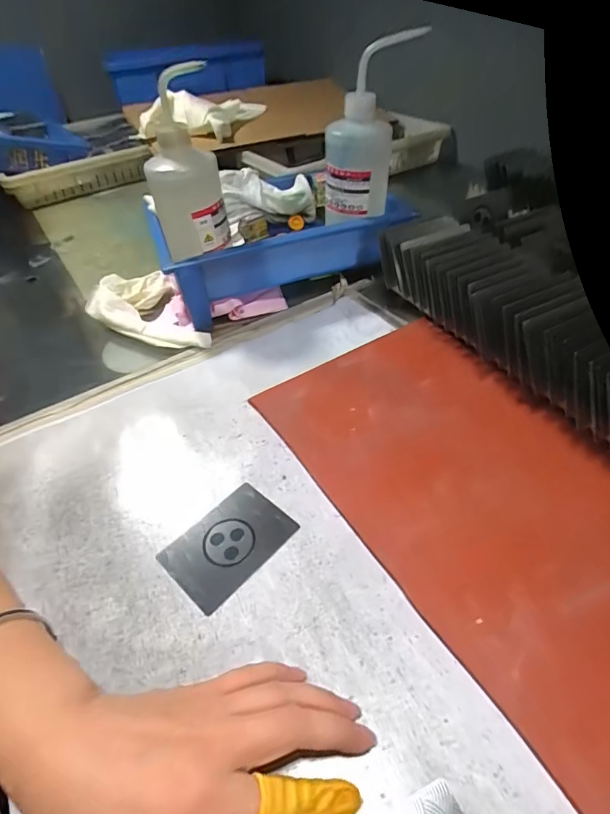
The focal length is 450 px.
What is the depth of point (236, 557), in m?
0.322
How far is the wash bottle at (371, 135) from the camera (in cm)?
48.1
